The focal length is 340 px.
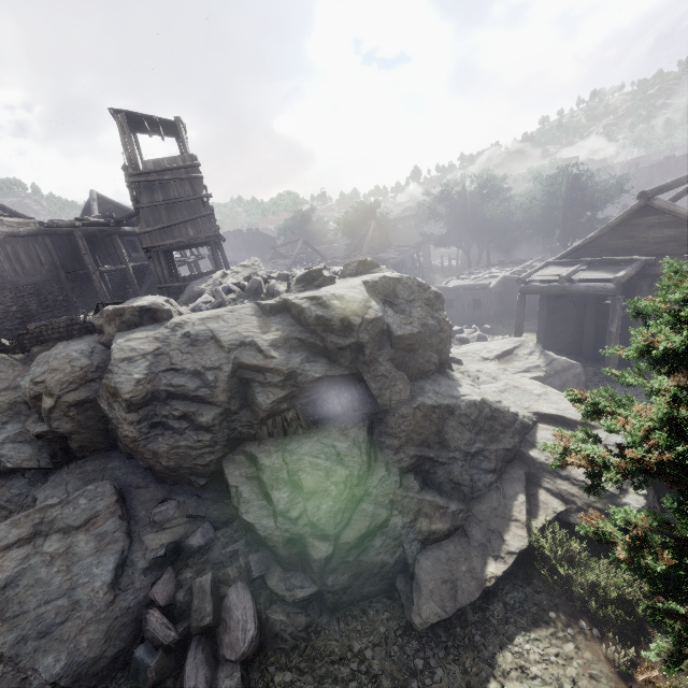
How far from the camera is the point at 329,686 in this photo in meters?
6.41

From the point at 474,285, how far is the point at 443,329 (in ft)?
52.5

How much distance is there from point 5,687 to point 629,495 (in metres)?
13.3

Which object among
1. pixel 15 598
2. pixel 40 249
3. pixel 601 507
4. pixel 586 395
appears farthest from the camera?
pixel 40 249

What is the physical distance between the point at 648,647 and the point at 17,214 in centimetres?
2921

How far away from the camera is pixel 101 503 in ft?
28.4

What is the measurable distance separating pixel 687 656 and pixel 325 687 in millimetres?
5779

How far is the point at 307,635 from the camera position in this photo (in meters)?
7.28

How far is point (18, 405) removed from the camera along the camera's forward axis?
1142 cm

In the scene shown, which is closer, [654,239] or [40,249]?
[654,239]

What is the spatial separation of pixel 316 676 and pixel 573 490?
23.8 ft

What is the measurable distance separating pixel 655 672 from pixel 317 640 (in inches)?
223

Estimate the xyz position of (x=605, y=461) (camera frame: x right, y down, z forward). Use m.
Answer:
(3.48, 1.56, 4.57)

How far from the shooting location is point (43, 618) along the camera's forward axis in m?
6.89

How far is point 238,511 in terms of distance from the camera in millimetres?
8227

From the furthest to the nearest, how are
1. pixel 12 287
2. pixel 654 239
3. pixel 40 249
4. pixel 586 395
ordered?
1. pixel 40 249
2. pixel 12 287
3. pixel 654 239
4. pixel 586 395

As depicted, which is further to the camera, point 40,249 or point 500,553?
point 40,249

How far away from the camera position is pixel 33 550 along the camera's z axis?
7406 mm

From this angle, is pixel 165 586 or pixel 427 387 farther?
pixel 427 387

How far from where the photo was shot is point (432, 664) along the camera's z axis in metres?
6.50

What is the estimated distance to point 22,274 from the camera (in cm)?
1778

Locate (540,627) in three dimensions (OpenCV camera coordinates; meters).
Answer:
(3.92, 5.66, 6.88)

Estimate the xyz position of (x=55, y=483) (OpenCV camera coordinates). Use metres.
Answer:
(-8.17, 3.94, 9.74)
